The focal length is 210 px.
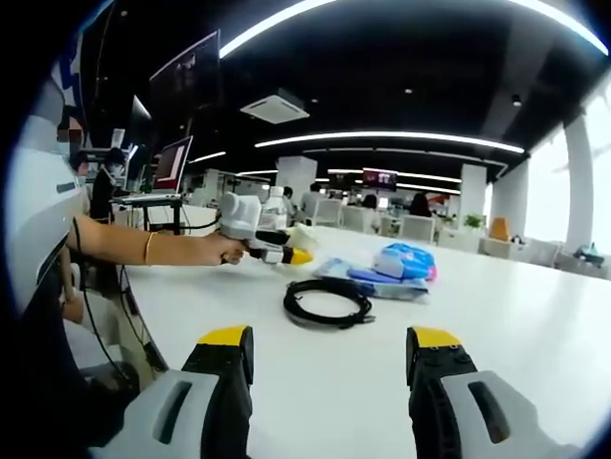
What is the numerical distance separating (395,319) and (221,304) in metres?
0.253

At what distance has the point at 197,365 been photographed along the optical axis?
0.221 feet

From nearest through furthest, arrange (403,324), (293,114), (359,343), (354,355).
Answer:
(354,355), (359,343), (403,324), (293,114)

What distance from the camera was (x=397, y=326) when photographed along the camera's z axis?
0.250 metres

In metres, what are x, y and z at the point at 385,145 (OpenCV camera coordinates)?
(1.633, -1.754, 3.943)

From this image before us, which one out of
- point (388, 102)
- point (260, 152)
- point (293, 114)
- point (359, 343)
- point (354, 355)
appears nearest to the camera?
point (354, 355)

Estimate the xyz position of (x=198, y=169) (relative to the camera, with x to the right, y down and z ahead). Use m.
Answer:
(-2.765, -1.529, 4.803)

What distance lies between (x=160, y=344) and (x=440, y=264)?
766 millimetres

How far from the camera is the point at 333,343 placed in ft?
0.701

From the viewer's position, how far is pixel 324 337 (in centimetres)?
22.5

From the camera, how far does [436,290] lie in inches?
15.03

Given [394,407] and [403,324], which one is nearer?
[394,407]

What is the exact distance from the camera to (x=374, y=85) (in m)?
2.295

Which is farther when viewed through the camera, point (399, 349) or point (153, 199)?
point (153, 199)

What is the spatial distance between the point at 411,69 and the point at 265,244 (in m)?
2.741

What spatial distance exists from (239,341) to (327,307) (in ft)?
0.750

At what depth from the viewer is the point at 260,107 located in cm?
295.5

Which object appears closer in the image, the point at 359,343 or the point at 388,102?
the point at 359,343

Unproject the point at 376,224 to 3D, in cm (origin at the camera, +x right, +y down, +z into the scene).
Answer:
(92.4, -6.7, 265.6)

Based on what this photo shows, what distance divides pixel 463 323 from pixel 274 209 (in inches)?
17.56

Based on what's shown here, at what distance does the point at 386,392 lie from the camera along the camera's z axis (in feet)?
0.437

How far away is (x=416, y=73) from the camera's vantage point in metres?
1.804

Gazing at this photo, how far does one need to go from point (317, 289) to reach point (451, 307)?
0.817 ft
